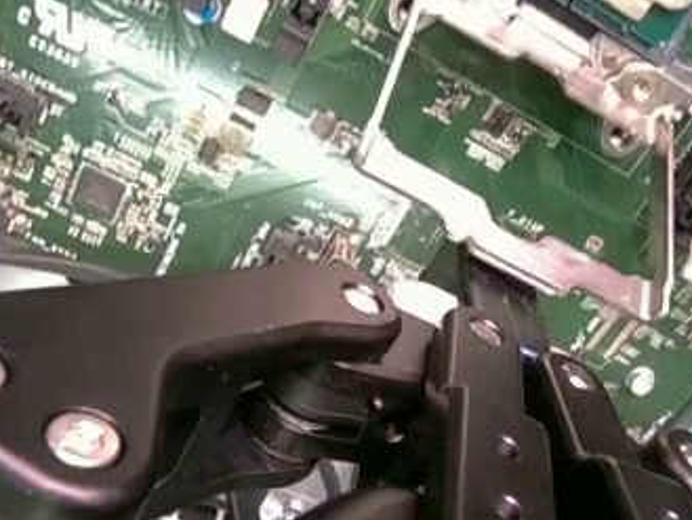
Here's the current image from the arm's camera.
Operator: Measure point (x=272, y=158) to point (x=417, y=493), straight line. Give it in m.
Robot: My estimate is 0.123 m.
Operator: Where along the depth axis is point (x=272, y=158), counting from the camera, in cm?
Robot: 20.0 cm.
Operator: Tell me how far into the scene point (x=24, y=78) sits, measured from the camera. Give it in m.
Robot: Looks like 0.196 m.
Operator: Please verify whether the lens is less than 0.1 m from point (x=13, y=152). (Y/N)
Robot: N
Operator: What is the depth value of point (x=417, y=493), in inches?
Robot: Depth: 3.5 in.
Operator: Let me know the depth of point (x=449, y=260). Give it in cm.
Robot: I'd estimate 16.1 cm.
